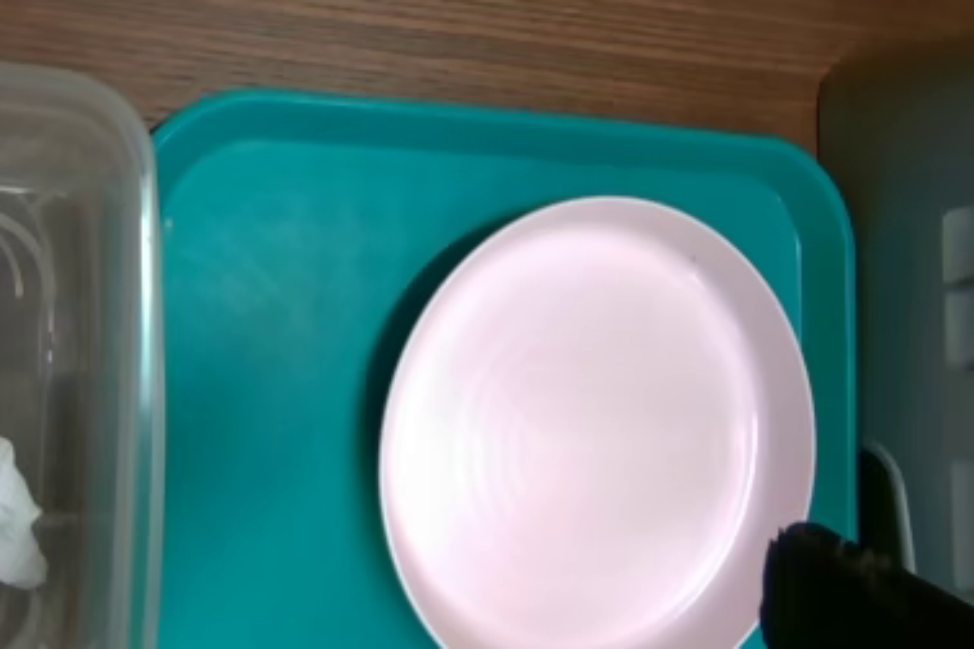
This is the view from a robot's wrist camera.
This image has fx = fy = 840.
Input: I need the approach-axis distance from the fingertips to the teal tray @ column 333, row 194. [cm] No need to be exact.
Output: 21
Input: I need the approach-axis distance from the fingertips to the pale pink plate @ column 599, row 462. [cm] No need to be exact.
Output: 19
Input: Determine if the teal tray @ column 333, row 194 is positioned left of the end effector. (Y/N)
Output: Y
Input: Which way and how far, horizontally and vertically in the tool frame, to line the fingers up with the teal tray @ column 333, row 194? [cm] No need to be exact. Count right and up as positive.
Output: -1, -4
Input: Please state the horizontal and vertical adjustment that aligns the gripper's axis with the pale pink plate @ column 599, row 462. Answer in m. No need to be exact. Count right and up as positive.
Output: 0.09, -0.14
